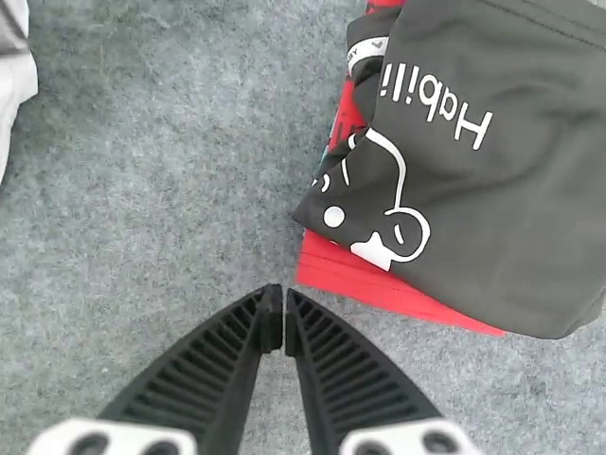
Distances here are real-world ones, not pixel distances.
What is the direct line distance between the spot at pixel (231, 340) and the spot at pixel (144, 418)? Round it.
=> My estimate is 3 cm.
The spot at pixel (231, 340) is how far from the camera? Round it.
=> 11 cm.
how far away is the spot at pixel (294, 206) from the camera in this shot
Round it.
=> I'd say 26 cm.
Camera-wise, the spot at pixel (507, 310) or the spot at pixel (144, 418), which is closer?
=> The spot at pixel (144, 418), I think.
Please report the distance between the lens and the spot at pixel (451, 254). Round it.
=> Roughly 21 cm.
Quick one: depth of the spot at pixel (71, 92)? Round it.
=> Maybe 22 cm.
distance camera the spot at pixel (306, 239)
Round it.
=> It's 23 cm away.
What's the length of the vector from the spot at pixel (306, 239) to the spot at pixel (451, 254)? Round it.
=> I get 7 cm.
